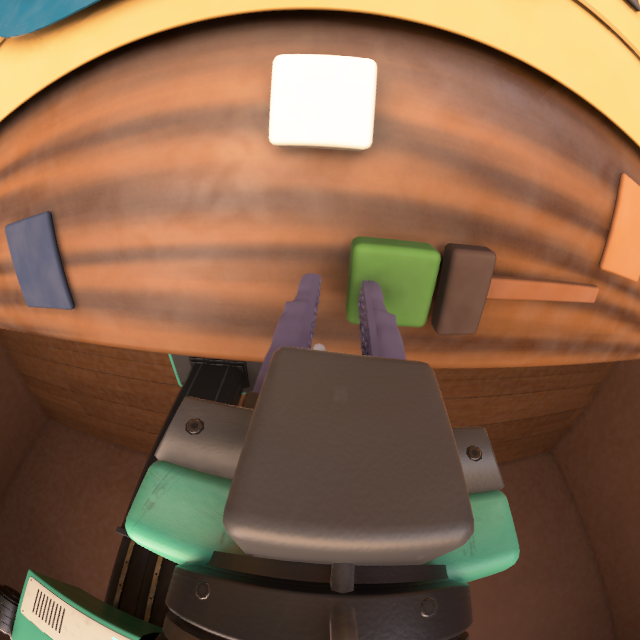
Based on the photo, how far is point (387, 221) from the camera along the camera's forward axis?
0.166 metres

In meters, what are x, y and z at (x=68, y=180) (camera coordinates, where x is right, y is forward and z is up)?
(-0.204, 0.139, 0.113)

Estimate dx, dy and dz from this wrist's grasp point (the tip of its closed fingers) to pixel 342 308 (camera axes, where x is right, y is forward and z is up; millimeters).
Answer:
(4, 34, -10)

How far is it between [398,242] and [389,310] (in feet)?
0.142

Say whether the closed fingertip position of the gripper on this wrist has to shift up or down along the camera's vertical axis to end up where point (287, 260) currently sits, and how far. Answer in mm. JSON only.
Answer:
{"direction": "up", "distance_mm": 21}

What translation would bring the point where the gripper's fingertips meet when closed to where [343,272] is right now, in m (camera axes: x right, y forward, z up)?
(0.004, 0.019, 0.014)

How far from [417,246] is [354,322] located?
63 mm

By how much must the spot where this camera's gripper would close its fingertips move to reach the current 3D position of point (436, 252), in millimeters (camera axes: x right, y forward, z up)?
(57, -14, 22)

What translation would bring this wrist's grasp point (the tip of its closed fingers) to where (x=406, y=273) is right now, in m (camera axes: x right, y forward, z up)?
(0.039, -0.008, 0.009)

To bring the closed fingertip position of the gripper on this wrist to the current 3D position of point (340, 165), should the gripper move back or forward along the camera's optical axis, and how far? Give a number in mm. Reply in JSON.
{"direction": "back", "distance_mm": 19}

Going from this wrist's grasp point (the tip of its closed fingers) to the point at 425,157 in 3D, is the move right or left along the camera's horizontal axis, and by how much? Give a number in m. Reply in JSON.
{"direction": "right", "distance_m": 0.053}

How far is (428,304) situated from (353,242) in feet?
0.204

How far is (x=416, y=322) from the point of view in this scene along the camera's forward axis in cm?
17.6

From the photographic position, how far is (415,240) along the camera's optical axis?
0.565ft

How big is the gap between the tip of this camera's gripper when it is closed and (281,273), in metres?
0.045

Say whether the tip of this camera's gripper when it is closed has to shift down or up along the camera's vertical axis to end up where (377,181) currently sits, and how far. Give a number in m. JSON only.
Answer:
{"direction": "up", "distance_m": 0.066}

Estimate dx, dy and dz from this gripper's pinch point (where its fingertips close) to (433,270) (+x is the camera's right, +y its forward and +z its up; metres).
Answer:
(0.056, -0.011, 0.011)

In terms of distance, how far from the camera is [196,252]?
0.584ft

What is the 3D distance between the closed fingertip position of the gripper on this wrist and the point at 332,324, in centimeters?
4.6

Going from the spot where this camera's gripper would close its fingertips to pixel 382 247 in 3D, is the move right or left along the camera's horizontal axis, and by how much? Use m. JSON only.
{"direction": "right", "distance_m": 0.024}
